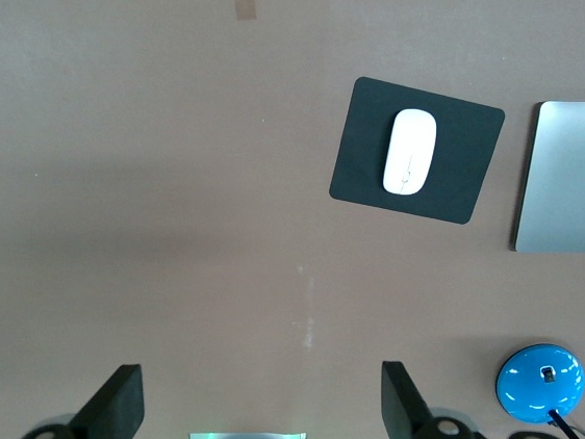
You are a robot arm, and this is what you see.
Distance (the spot at pixel (512, 290), the spot at pixel (579, 87)) (mm)	296
the spot at pixel (76, 188) distance to camera (mm)	534
the spot at pixel (512, 290) depth (mm)	610
the spot at pixel (579, 87) depth estimate (mm)	527
distance between the spot at pixel (514, 224) and the spot at pixel (299, 268) (mm)	317
depth of the spot at pixel (30, 283) (mm)	571
